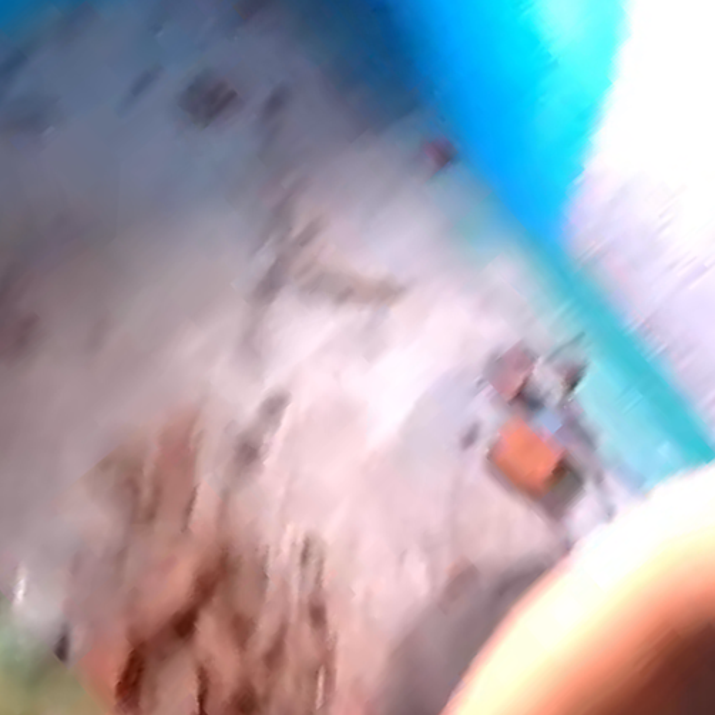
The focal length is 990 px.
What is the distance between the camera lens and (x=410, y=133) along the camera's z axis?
1811 millimetres

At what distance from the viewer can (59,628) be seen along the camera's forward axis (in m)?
1.450

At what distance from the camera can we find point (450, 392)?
1.787 metres

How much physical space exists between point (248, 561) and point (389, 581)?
23.3 cm

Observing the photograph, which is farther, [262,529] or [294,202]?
[294,202]

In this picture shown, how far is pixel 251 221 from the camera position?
1.890m

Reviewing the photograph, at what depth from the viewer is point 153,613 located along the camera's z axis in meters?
1.531

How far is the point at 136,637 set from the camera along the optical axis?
149.6 cm

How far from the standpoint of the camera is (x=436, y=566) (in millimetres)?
1682

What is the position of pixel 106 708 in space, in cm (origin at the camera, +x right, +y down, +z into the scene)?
(-34.1, 47.5, 142.3)

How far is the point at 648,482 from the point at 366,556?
0.494 metres

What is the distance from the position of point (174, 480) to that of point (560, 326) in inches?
27.64

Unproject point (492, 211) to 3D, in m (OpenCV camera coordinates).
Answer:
(0.246, -0.269, 1.786)

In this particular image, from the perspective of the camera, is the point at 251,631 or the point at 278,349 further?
the point at 278,349

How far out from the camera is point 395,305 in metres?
1.831

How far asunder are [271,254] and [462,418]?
48.0 centimetres

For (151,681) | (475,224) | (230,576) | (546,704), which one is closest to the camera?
(546,704)

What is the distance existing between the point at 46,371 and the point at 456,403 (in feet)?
2.411

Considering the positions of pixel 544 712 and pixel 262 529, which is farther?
pixel 262 529

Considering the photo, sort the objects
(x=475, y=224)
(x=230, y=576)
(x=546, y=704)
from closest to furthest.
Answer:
(x=546, y=704) → (x=230, y=576) → (x=475, y=224)

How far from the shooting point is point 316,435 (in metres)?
1.759

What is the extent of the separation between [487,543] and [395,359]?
38.2 cm

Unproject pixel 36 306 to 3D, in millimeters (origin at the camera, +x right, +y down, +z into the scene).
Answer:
(-573, -95, 1813)
